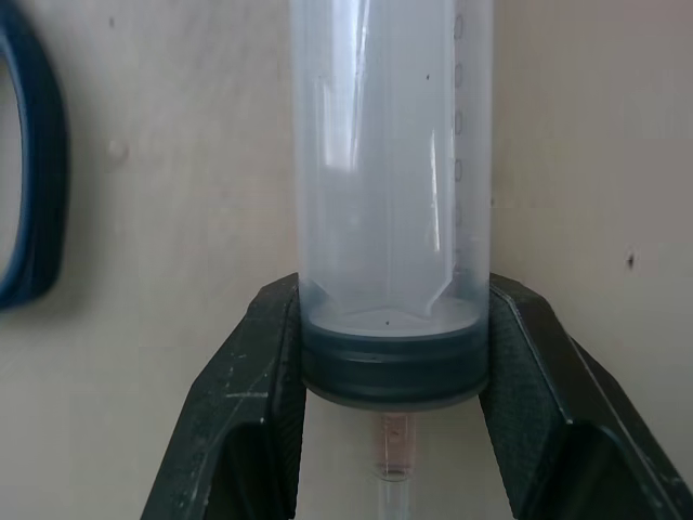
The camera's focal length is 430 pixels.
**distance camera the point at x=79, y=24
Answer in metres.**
about 0.100 m

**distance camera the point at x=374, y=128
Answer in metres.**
about 0.074 m

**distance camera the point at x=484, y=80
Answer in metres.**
about 0.076 m

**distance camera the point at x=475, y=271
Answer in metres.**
about 0.074 m

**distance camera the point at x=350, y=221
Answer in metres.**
about 0.077 m

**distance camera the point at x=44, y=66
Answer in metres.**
about 0.098 m

